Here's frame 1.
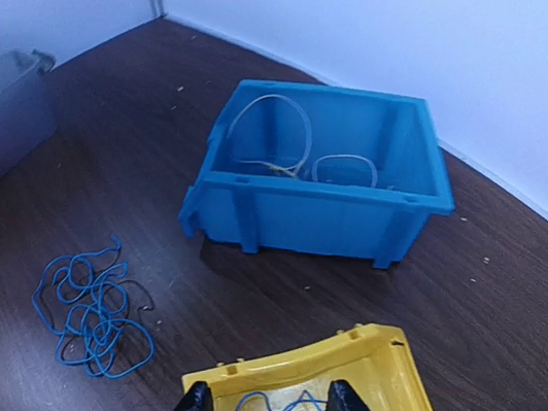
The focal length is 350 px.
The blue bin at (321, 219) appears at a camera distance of 0.30 meters.
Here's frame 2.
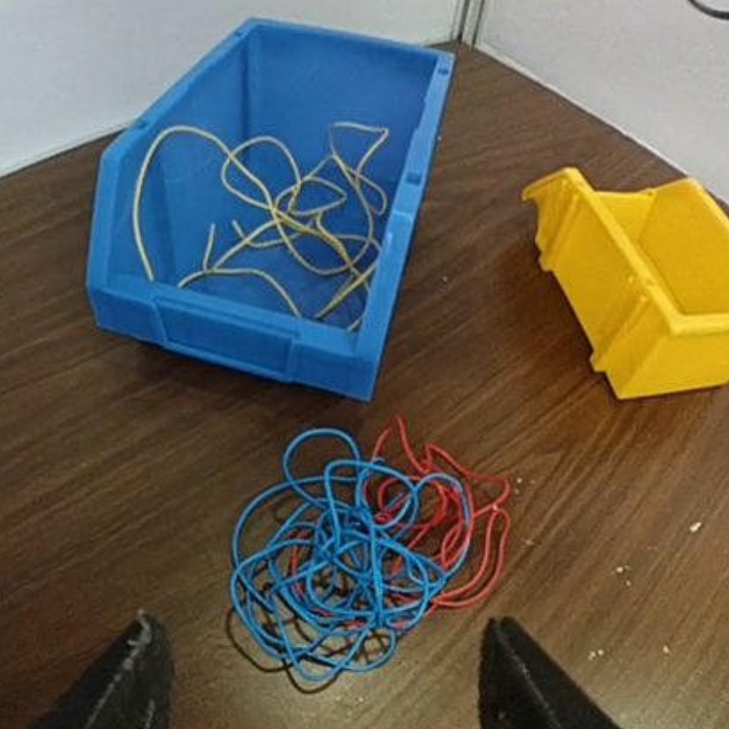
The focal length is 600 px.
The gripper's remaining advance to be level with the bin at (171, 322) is 0.21 meters.
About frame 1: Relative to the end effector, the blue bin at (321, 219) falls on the right.
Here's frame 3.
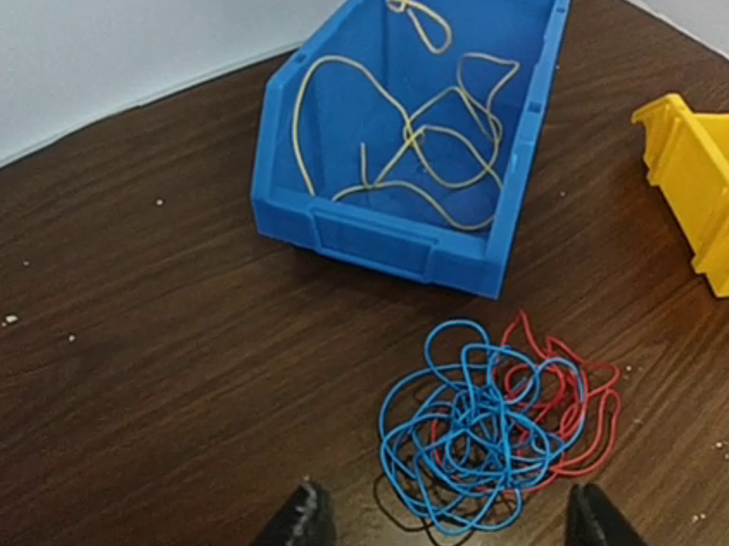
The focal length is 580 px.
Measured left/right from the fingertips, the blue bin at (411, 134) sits 0.03 meters to the left.
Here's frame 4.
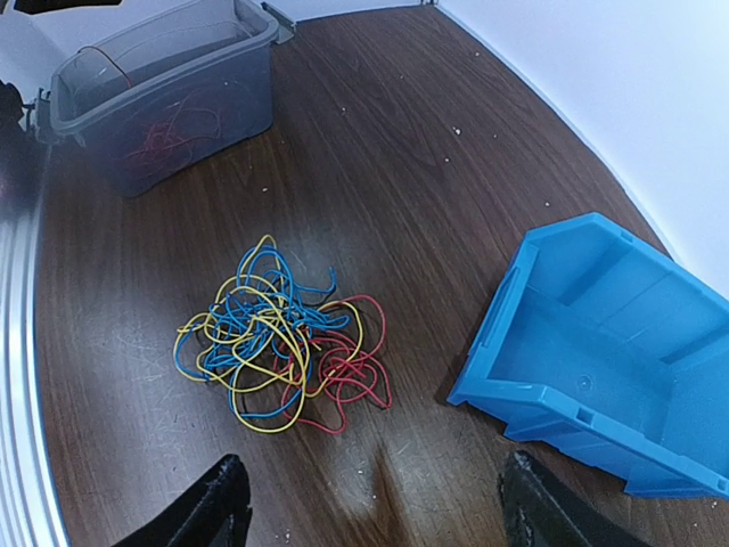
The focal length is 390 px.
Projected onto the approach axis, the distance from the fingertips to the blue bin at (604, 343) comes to 0.20 meters.
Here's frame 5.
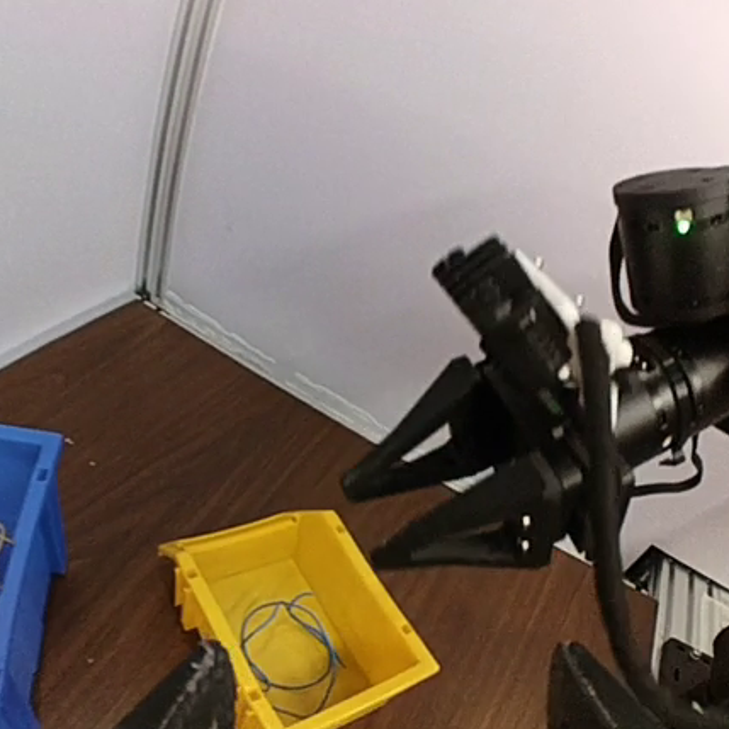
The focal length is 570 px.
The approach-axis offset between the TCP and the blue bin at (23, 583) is 0.12 meters.
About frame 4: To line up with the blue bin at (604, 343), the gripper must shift right.
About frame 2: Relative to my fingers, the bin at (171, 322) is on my left.
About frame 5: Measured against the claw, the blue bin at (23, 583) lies left.
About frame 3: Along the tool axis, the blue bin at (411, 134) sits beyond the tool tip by 0.38 meters.
